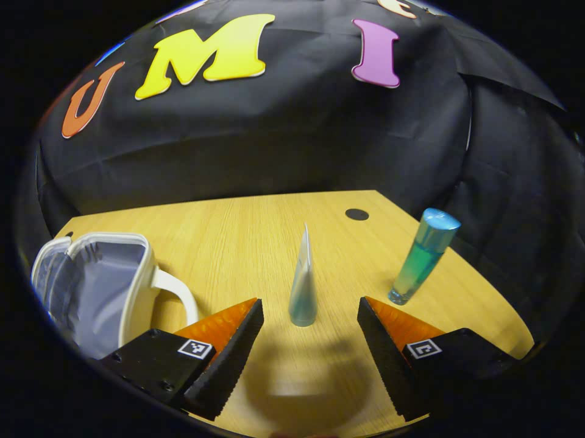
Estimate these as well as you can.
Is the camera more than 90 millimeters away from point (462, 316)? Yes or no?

Yes

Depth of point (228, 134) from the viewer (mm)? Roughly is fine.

371 millimeters

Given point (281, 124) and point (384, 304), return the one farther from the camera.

Point (281, 124)

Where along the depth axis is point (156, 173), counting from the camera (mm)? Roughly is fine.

376 millimeters

